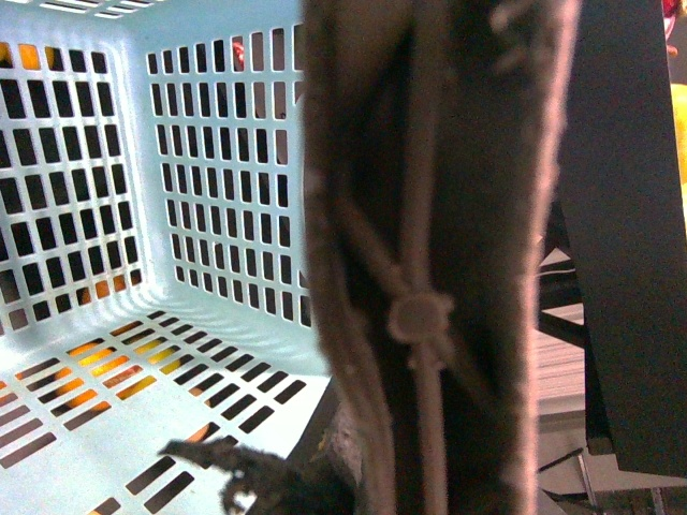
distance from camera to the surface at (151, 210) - 34 centimetres.
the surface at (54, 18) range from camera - 26 centimetres.
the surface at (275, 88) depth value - 26 centimetres.
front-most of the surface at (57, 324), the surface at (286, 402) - The surface at (286, 402).
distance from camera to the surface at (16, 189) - 27 centimetres.
